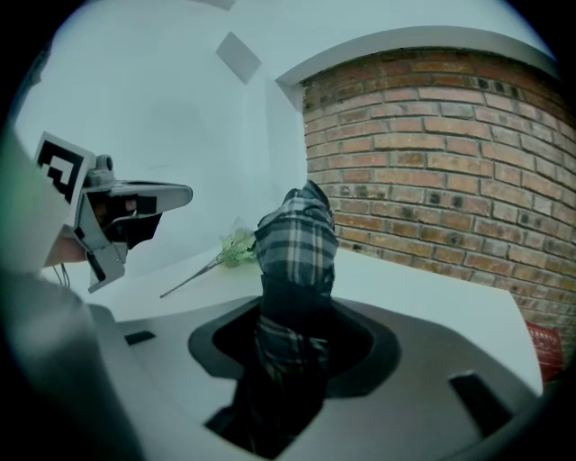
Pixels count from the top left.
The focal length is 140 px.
**Question:** Determine whether the umbrella at (297,248) or point (228,135) is closer to the camera. Answer in JSON.
**Answer:** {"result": "umbrella at (297,248)"}

**Question:** Tell me how far it is between the umbrella at (297,248) and point (248,248). Give it in m. Answer in JSON.
**Answer:** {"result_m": 0.239}

**Question:** I'm wondering how far point (392,157) is from point (290,296). Give it in m. Answer in JSON.
**Answer:** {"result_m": 0.531}

**Question:** Measure point (228,135) to point (269,208), straight line. Give it in m. Answer in JSON.
**Answer:** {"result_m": 0.366}

**Question:** Point (230,129) and point (392,157): which is further from the camera? Answer in JSON.
**Answer:** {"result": "point (230,129)"}

**Question:** What is the depth value of point (248,248) (m)? Answer in JSON.
**Answer:** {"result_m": 0.298}

**Question:** Taking point (180,266) as the closer one, how much farther is point (269,208) (m)? Answer in JSON.
**Answer:** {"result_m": 0.212}

**Question:** Point (290,296): less than 0.04 m from camera? Answer in JSON.
**Answer:** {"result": false}

